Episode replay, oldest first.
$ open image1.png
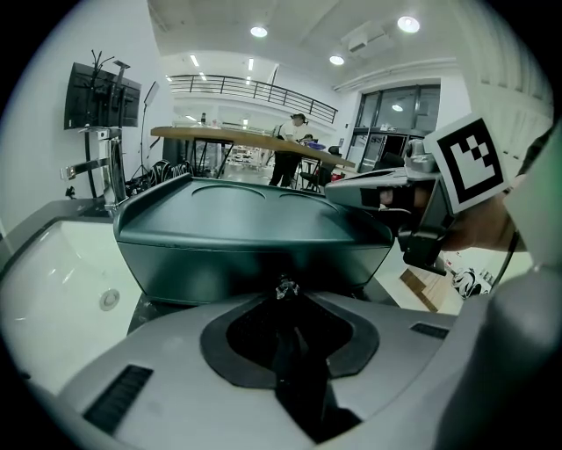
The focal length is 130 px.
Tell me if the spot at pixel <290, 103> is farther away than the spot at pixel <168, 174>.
yep
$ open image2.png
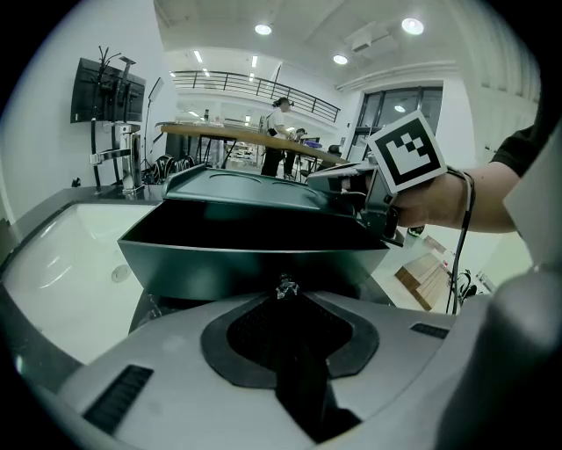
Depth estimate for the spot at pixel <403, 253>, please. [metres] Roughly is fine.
approximately 1.7 meters
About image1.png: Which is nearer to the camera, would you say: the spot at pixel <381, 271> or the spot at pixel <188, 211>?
the spot at pixel <188, 211>
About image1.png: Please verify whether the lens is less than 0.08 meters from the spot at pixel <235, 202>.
nope
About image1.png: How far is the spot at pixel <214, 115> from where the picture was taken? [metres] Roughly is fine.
approximately 3.9 meters
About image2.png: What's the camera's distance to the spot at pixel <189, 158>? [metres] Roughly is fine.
approximately 1.8 meters
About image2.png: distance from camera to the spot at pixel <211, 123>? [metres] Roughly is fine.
approximately 1.8 meters
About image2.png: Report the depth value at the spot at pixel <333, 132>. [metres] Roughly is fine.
approximately 5.2 meters
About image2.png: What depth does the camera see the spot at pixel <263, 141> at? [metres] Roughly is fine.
approximately 0.6 meters
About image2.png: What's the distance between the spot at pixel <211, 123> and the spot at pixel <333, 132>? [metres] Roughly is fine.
approximately 5.6 meters
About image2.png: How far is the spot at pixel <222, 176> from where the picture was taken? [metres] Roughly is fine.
approximately 0.2 meters
